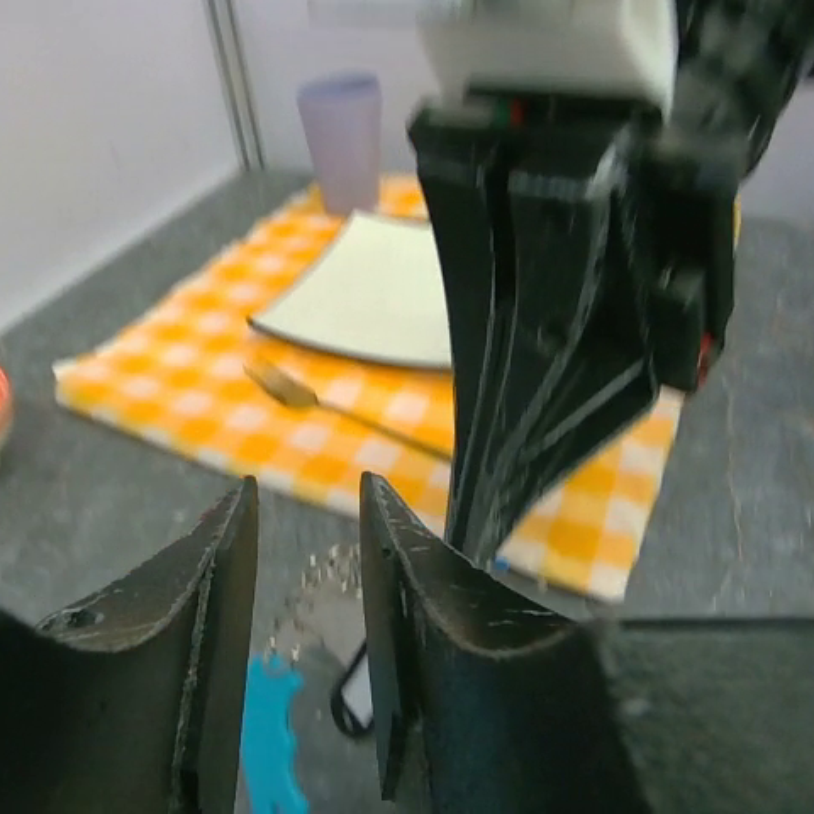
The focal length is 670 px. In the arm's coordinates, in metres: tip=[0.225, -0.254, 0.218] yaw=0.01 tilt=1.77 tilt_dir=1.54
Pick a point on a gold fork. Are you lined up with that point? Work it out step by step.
Gold fork: pixel (282, 389)
Spot straight below the gripper: below the picture
Error right in the picture ≈ -0.056 m
Error up in the picture ≈ 0.298 m
Picture right, in the arm's axes = (cos(yaw), sin(yaw)) = (cos(0.01), sin(0.01)) = (1.000, 0.010)
Picture up, in the arm's axes = (-sin(yaw), cos(yaw)) = (-0.010, 1.000)
Move = error right × picture right + error up × picture up = -0.056 × (1.000, 0.010) + 0.298 × (-0.010, 1.000) = (-0.059, 0.297) m
Goal = tip + move = (0.225, -0.254) + (-0.059, 0.297) = (0.166, 0.043) m
Distance to move = √((-0.059)² + 0.297²) = 0.303 m
Lined up (within 0.02 m)? 0.303 ≥ 0.02, so no
